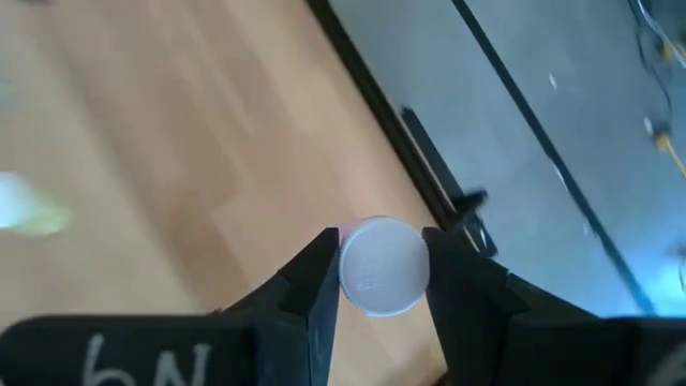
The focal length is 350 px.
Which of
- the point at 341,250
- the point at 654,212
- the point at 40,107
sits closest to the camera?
the point at 341,250

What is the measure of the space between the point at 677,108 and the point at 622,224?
1007 millimetres

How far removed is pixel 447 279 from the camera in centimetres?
8.3

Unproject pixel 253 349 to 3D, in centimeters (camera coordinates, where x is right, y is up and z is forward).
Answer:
(-1.0, -1.8, 4.0)

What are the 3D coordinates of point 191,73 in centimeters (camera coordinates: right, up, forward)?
(-17.7, 14.0, 41.0)

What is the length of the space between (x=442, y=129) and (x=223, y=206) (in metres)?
1.363

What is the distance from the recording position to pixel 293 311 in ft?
0.204

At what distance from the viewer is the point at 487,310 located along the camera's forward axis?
0.066 m

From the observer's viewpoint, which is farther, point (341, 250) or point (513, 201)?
point (513, 201)

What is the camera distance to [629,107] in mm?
2068

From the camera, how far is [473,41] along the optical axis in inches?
69.52

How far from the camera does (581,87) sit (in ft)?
6.441

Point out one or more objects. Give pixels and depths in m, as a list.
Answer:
- medicine bottle (385,266): 0.095 m

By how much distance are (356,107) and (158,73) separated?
24.4cm

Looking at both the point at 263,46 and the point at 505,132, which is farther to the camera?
the point at 505,132

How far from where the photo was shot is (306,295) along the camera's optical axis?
0.068 metres

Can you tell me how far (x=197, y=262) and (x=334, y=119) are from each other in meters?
0.240

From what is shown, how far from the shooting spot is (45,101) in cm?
35.5
